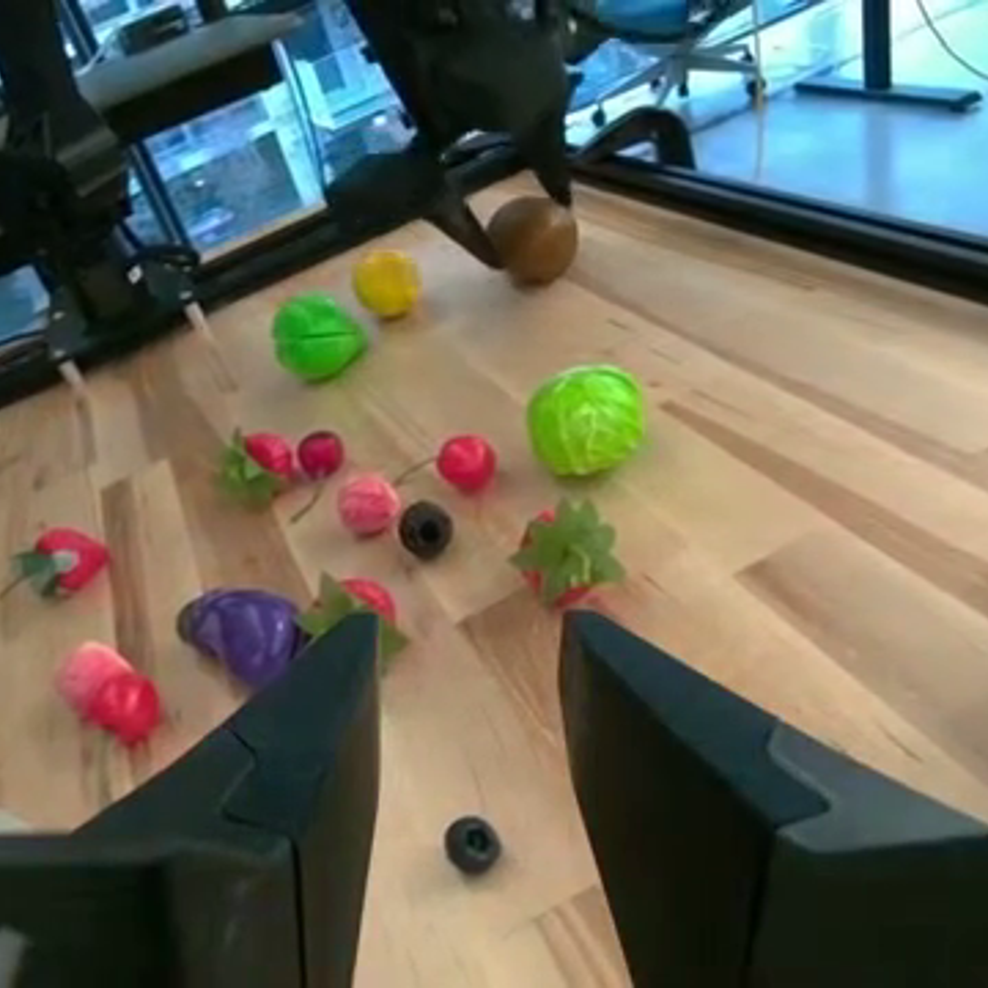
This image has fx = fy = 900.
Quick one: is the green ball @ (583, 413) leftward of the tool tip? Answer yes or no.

no

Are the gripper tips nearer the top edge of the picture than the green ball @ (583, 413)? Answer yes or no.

no

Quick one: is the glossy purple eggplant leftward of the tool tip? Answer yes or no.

yes

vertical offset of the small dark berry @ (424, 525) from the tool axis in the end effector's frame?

down: 0.084 m

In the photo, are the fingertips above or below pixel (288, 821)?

above

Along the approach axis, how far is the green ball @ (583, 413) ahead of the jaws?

0.255 m

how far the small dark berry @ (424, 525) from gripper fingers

0.259 m

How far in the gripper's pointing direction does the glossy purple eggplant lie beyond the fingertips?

0.205 m

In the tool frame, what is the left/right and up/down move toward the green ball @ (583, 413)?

right: 0.064 m, down: 0.039 m

